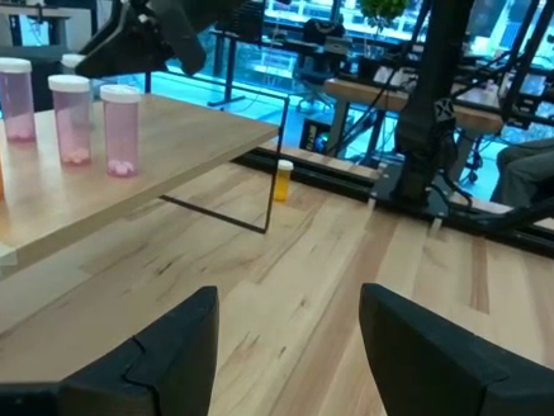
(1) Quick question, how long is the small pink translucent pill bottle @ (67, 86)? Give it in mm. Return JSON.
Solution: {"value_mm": 64}
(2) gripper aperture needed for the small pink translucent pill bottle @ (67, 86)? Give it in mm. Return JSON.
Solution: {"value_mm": 23}
